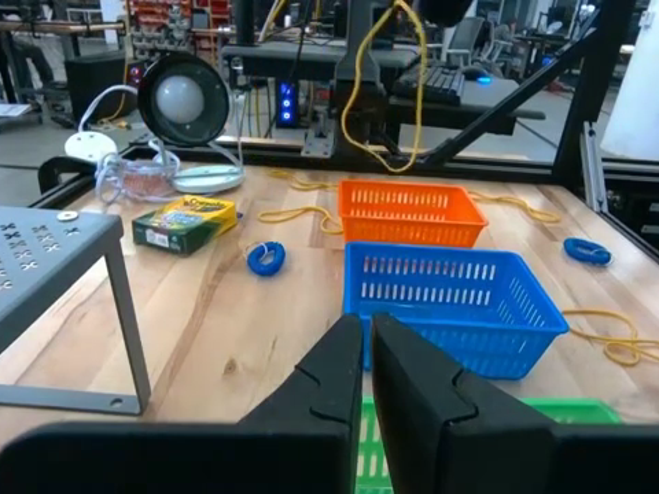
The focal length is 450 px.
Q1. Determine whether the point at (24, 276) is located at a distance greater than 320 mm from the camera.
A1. No

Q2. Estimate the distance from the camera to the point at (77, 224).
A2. 215 mm

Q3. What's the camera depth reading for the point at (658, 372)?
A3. 347 mm

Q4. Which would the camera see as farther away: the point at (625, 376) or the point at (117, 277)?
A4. The point at (625, 376)

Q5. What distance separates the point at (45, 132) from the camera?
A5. 3725 mm

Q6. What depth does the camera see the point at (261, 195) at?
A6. 631 mm

